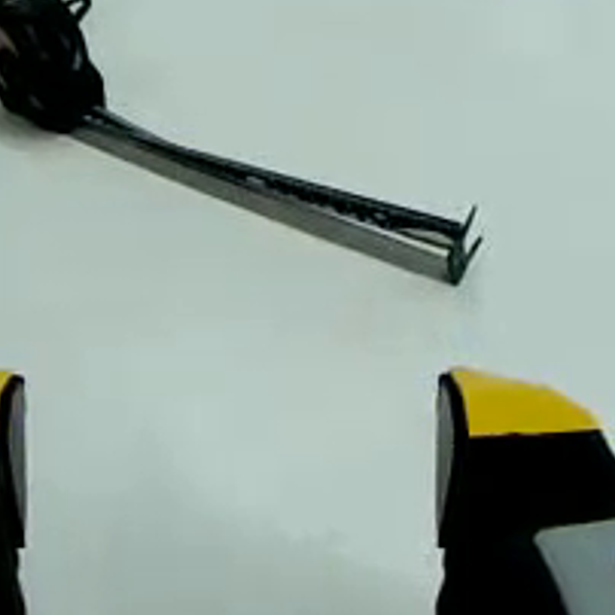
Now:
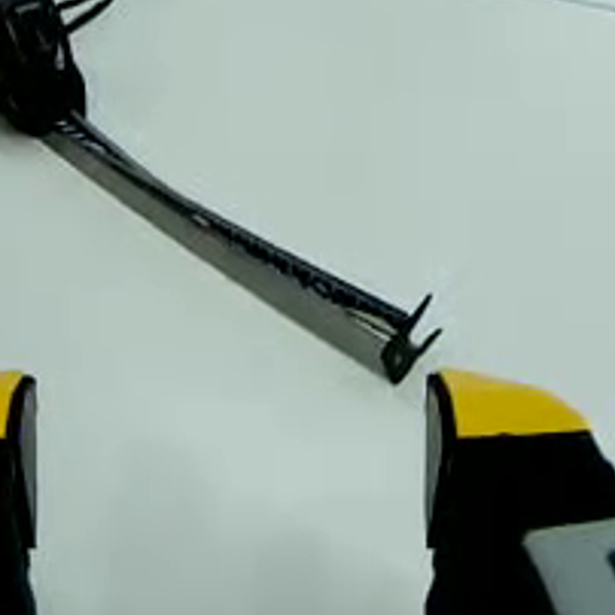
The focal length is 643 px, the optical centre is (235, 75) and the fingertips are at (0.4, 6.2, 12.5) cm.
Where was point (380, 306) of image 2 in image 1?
[436, 221]
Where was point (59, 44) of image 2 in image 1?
[76, 44]
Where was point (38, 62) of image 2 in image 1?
[59, 62]
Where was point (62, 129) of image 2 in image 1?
[89, 123]
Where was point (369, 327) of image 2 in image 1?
[425, 243]
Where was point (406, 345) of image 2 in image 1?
[460, 251]
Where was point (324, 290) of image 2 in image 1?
[382, 218]
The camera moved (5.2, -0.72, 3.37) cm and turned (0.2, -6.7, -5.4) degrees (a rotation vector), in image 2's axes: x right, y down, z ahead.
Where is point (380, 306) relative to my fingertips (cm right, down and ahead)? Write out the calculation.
Same point in image 1: (436, 221)
Lens distortion: large, but it has little effect on this depth
Corrected for the turn = (436, 221) rotated by (-0.2, 6.7, 5.4) degrees = (506, 253)
Parallax in x = 506 - 380 = 126 px
Pixels from centre = 506 - 235 = 271 px
Depth = (focal length × move right - pixels from centre × move ahead) / parallax = (643 × 5.2 - 271 × 3.37) / 126 = (3343.6 - 913.27) / 126 = 2430.33 / 126 = 19.3 cm
Right of the camera ≈ 4.7 cm
Down from the camera ≈ 7.4 cm
Offset = (right, down, depth) - fingertips = (4.7, 7.4, 19.3) - (0.4, 6.2, 12.5) = (4.3, 1.2, 6.8) cm
Would closing now pinch that exact spot? no
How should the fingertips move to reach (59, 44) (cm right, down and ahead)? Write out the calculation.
Same point in image 1: (76, 44)
Lens distortion: small
Corrected for the turn = (76, 44) rotated by (-0.2, 6.7, 5.4) degrees = (157, 36)
Parallax in x = 157 - 59 = 98 px
Pixels from centre = 157 - 235 = -78 px
Depth = (focal length × move right - pixels from centre × move ahead) / parallax = (643 × 5.2 - (-78) × 3.37) / 98 = (3343.6 - (-262.86)) / 98 = 3606.46 / 98 = 36.8 cm
Right of the camera ≈ -10.3 cm
Down from the camera ≈ -1.9 cm
Offset = (right, down, depth) - fingertips = (-10.3, -1.9, 36.8) - (0.4, 6.2, 12.5) = (-10.7, -8.1, 24.3) cm
Would closing now pinch that exact spot? no
